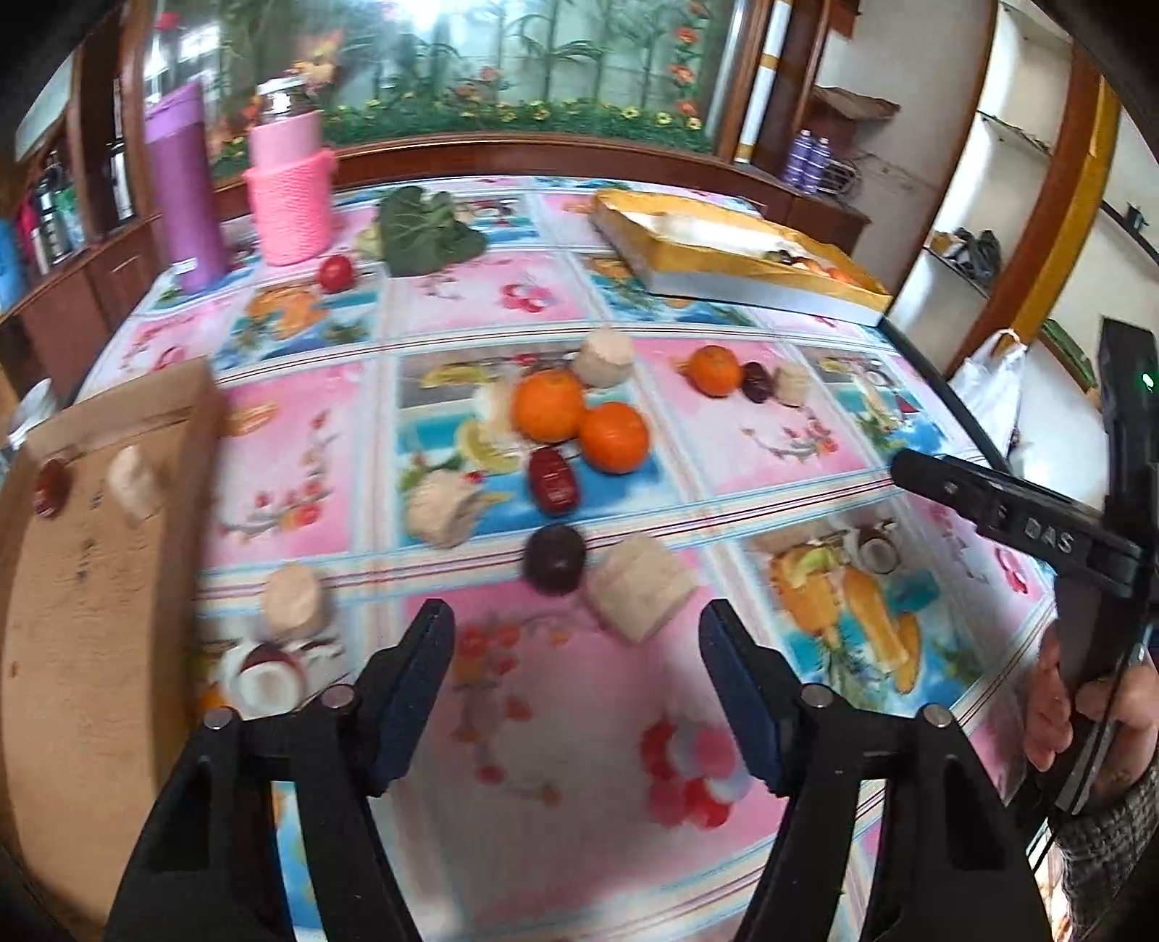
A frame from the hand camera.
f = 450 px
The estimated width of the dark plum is 2.3 cm.
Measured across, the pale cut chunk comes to 3.6 cm.
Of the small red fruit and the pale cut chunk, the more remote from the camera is the small red fruit.
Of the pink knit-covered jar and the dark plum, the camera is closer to the dark plum.
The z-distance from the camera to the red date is 18.1 cm.
